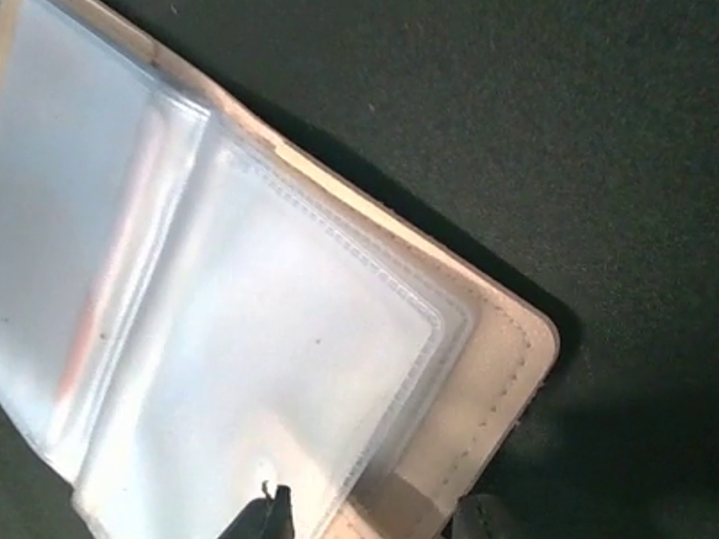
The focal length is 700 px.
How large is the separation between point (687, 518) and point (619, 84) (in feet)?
0.189

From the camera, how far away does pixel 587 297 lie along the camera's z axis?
97 mm

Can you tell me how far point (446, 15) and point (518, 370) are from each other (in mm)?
54

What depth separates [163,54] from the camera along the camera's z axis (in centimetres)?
14.4

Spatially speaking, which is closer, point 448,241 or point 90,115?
point 448,241

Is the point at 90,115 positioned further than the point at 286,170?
Yes

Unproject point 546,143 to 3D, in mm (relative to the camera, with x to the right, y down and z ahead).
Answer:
(26, -18, 99)

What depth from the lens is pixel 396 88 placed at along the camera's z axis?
0.113 m

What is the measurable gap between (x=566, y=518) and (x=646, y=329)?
3.0 cm

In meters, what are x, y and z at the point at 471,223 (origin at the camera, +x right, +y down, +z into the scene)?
(0.017, -0.007, 0.106)

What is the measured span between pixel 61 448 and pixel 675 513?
0.134m

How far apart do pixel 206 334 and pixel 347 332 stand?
1.32 inches

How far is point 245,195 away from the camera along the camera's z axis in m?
0.127

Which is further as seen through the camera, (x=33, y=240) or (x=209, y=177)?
(x=33, y=240)

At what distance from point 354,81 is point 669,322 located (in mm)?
63

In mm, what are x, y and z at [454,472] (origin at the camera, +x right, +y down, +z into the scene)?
(14, 31, 105)

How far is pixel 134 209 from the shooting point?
144mm

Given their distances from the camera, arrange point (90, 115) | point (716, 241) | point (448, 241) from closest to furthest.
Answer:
point (716, 241), point (448, 241), point (90, 115)

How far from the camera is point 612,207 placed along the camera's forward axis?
0.309 feet

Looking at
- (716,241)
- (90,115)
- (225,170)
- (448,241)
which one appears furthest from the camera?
(90,115)

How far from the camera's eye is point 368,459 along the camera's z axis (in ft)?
0.363

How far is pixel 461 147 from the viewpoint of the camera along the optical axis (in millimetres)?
107

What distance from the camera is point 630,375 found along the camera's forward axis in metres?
0.094
